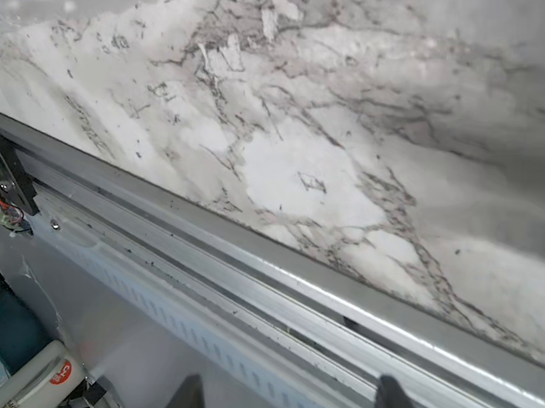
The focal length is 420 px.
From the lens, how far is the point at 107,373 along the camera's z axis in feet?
1.933

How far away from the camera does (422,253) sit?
0.128 metres

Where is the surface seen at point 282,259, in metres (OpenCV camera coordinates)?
(0.005, 0.021, 0.180)

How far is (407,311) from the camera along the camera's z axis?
0.147m

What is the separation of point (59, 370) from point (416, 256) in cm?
70.9

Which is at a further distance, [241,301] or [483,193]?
[241,301]

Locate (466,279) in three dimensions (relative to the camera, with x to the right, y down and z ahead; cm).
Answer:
(5.7, 2.0, 12.3)

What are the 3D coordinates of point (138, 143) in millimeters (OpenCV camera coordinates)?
(-64, -28, 203)

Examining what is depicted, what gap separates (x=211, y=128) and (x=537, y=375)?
0.427 feet

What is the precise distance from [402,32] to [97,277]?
1.121 ft

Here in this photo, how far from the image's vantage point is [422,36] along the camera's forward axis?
92 millimetres

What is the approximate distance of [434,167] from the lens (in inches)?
4.29

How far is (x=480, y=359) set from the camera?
13.7cm

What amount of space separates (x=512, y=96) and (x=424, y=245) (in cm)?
5.1

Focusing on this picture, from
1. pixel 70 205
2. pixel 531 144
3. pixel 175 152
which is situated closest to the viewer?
pixel 531 144

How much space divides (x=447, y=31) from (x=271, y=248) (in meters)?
0.114

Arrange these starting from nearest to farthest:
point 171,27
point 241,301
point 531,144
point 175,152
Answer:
point 531,144 → point 171,27 → point 175,152 → point 241,301

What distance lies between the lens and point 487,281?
11.9cm

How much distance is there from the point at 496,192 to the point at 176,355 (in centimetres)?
29.9

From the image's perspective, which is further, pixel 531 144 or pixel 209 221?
pixel 209 221

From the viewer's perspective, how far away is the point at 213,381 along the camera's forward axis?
1.063 feet

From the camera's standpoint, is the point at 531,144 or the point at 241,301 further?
the point at 241,301

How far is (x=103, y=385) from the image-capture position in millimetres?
681
